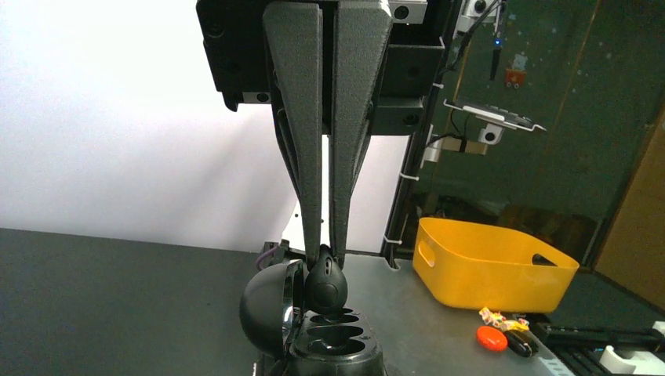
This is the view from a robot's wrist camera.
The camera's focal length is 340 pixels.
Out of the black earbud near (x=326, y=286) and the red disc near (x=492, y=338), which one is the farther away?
the red disc
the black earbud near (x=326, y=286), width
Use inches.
0.6 in
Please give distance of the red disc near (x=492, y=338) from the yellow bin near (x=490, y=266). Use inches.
4.8 in
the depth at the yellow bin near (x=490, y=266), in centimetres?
60.7 cm
